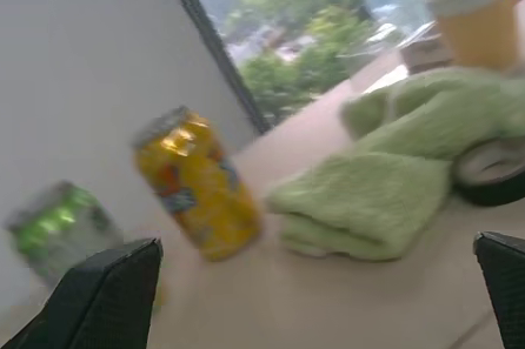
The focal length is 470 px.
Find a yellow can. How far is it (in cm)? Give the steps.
Location: (184, 163)
Endpoints: (165, 207), (230, 163)
Apparent size = sqrt((230 - 165)^2 + (207 - 163)^2) = 78 px
Physical size ≈ 5.2 cm
Depth = focal length * physical size / apparent size = 470 * 5.2 / 78 = 31.3 cm
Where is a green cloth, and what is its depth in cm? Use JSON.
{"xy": [364, 202], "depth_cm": 27.5}
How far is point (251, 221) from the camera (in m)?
0.329
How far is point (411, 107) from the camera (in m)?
0.335
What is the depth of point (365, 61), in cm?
50.8
